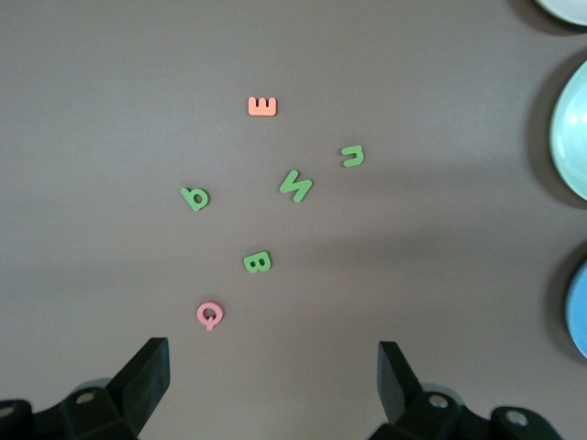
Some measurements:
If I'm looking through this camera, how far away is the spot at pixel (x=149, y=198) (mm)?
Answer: 443 millimeters
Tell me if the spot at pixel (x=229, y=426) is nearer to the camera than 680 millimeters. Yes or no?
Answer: Yes
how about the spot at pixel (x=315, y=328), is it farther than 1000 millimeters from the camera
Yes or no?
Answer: No
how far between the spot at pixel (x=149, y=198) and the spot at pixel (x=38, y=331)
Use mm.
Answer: 245 millimeters
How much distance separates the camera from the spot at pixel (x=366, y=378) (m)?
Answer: 0.492 meters
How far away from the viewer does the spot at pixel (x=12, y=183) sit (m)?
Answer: 0.438 meters
